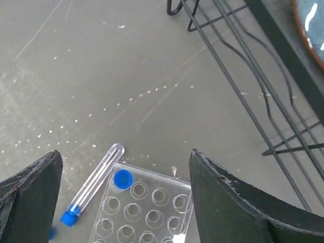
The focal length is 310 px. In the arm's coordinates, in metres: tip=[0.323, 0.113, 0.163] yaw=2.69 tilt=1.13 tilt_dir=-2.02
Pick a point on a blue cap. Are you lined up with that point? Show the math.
Blue cap: at (122, 179)
Going straight down, the gripper lands at: (125, 171)
Offset right in the picture ~ -0.002 m
Offset up in the picture ~ -0.005 m
Picture right, in the arm's axes = (cos(yaw), sin(yaw)) = (cos(2.69), sin(2.69)) = (-0.900, 0.436)
Picture up, in the arm's axes = (-sin(yaw), cos(yaw)) = (-0.436, -0.900)
Move = offset right * picture right + offset up * picture up = -0.002 * (-0.900, 0.436) + (-0.005) * (-0.436, -0.900) = (0.004, 0.004) m
Target = tip + move = (0.323, 0.113) + (0.004, 0.004) = (0.327, 0.117) m
Length of the move = sqrt(0.004**2 + 0.004**2) = 0.006 m
Lined up (within 0.02 m)? 0.006 < 0.02, so yes
